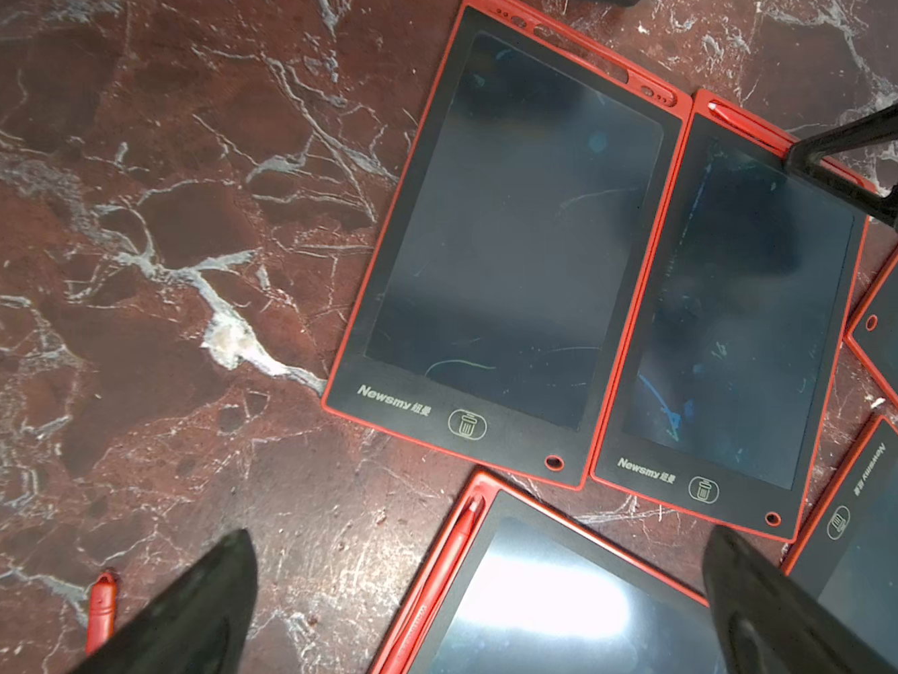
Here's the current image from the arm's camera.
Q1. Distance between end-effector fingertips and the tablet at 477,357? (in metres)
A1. 0.139 m in a straight line.

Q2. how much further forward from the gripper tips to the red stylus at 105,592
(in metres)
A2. About 0.055 m along the axis.

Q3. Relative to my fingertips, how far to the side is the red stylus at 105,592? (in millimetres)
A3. Roughly 160 mm left.

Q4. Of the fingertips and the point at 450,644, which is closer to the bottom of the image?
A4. The point at 450,644 is nearer the bottom of the image than the fingertips.

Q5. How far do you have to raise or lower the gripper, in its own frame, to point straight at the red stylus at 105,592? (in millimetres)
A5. It's 107 mm down in the gripper's frame.

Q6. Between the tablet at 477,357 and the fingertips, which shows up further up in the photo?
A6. The tablet at 477,357 is further up in the photo.

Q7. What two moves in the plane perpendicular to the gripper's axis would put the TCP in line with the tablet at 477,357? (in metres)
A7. Go 0.001 m left and 0.046 m down.

